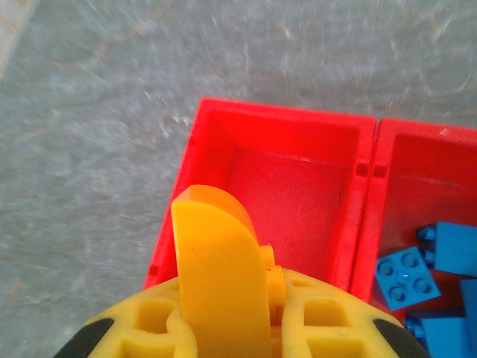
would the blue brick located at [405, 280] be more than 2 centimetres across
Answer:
yes
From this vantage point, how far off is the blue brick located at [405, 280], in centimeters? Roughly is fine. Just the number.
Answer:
18
